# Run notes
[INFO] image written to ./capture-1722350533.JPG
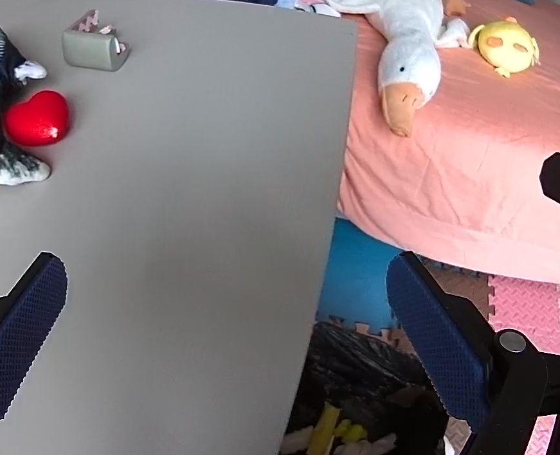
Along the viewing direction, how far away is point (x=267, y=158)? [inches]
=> Its depth is about 9.5 in.
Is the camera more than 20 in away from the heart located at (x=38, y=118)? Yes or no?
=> No.
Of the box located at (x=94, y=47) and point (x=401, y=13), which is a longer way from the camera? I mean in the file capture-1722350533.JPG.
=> Farther: point (x=401, y=13)
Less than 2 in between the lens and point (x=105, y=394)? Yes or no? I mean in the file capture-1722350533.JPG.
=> No.
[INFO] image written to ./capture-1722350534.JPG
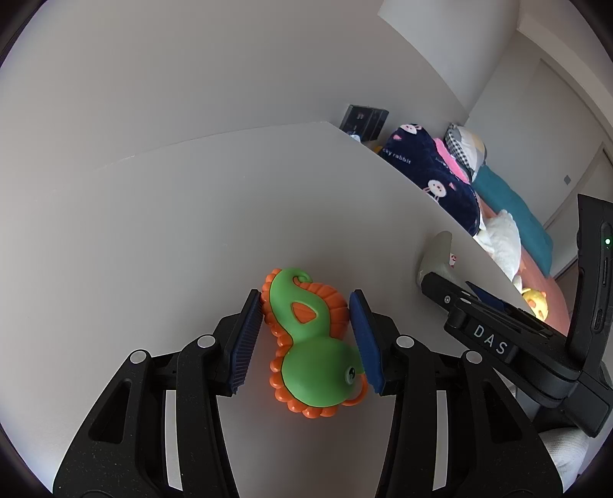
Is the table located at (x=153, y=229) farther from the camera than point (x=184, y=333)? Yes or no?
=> Yes.
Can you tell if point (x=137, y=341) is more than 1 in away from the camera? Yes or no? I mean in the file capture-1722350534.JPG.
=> Yes.
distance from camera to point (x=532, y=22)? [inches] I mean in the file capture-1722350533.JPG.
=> Maybe 50.2 in.
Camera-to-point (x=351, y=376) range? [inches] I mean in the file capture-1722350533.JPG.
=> The depth is 31.5 in.
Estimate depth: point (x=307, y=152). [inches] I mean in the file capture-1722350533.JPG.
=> 9.8 in.
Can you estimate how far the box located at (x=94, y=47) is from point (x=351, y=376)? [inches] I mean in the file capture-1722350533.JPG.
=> The distance is about 30.2 in.
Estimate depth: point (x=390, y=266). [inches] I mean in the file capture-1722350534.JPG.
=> Its depth is about 7.4 in.
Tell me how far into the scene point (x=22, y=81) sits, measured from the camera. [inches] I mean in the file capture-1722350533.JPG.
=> About 9.3 in.
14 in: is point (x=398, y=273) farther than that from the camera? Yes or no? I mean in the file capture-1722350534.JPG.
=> No.
